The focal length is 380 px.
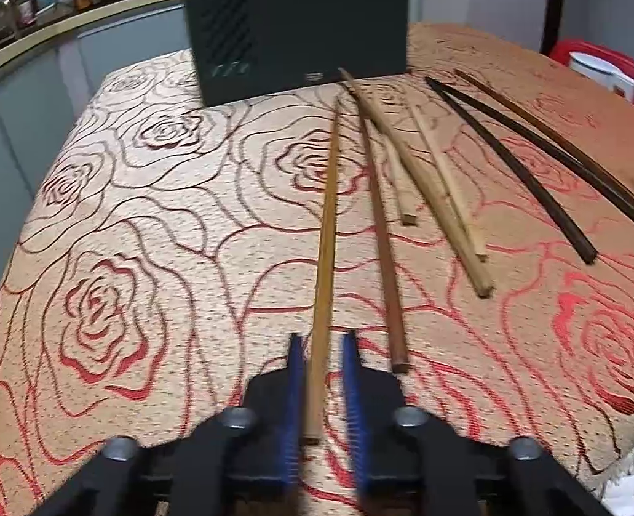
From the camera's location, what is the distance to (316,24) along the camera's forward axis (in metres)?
0.286

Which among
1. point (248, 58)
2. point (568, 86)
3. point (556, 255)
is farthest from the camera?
point (568, 86)

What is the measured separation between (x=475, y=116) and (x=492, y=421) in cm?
24.6

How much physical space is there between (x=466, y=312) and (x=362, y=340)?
4.3cm

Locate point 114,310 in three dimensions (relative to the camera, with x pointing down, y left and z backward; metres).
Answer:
(0.023, 0.089, -0.149)

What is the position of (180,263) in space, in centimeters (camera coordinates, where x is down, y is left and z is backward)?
(0.3, 6.3, -16.8)

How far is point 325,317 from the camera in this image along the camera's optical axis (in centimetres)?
14.3

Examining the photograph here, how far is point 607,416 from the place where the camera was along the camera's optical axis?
0.097 meters

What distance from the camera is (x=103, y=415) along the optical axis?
0.114 meters

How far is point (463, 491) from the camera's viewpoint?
0.056m

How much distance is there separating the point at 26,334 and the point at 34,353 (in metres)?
0.016

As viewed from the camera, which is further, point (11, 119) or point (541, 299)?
point (11, 119)

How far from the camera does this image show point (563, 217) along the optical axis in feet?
0.566

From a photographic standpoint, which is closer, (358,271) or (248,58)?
(358,271)

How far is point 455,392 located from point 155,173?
217 millimetres

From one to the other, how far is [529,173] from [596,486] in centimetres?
18.1

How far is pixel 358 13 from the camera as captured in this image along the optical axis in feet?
0.952

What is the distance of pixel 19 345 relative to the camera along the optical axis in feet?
0.439

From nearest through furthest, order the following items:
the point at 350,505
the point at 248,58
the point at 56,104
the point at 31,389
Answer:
the point at 350,505
the point at 31,389
the point at 248,58
the point at 56,104

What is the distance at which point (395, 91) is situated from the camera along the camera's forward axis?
31.1cm

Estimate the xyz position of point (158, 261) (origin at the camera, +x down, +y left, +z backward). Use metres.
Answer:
(0.002, 0.076, -0.170)

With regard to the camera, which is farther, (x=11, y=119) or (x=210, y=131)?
(x=11, y=119)

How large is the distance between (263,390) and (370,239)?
0.097 meters
